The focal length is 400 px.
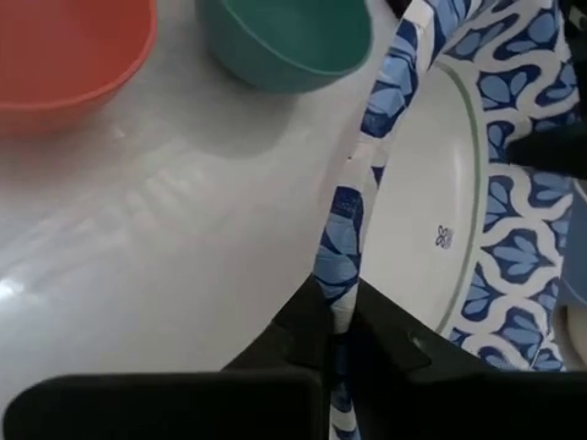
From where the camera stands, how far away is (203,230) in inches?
11.15

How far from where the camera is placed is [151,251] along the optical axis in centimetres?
25.8

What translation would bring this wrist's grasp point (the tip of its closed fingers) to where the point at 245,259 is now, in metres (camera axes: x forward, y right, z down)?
(0.184, -0.047, 0.010)

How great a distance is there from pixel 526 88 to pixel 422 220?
0.072m

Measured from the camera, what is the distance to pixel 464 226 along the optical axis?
0.188 metres

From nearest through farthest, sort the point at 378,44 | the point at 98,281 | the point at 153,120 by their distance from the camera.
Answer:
1. the point at 98,281
2. the point at 153,120
3. the point at 378,44

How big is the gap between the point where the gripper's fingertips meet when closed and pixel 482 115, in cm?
12.1

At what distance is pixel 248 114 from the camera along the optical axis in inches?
13.46

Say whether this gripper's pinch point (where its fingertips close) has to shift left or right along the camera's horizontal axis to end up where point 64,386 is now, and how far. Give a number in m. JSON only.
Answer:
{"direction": "left", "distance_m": 0.032}

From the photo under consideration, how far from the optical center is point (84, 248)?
236mm

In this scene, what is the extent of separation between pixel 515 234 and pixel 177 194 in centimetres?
21.2

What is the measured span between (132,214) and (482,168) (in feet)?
0.685

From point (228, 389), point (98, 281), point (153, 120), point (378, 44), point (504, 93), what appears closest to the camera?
point (228, 389)

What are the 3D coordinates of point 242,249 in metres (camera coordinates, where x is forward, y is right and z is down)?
(0.295, -0.038, 0.022)

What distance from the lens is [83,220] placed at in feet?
0.791

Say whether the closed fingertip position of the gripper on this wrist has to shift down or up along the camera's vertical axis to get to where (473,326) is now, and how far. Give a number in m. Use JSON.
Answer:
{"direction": "down", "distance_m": 0.030}

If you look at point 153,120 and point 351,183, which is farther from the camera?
point 153,120

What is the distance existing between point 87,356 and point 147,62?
0.699 ft

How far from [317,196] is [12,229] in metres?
0.225

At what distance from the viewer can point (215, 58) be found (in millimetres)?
341

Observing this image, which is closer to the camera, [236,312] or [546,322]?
[546,322]

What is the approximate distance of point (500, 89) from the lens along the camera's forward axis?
169mm

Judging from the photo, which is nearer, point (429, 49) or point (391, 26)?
point (429, 49)

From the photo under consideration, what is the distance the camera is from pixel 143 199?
0.266m

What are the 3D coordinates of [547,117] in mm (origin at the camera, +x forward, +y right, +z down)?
(173, 112, -45)

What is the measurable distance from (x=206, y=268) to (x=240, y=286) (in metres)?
0.028

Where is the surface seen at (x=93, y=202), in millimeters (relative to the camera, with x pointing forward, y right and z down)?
(248, -125, -11)
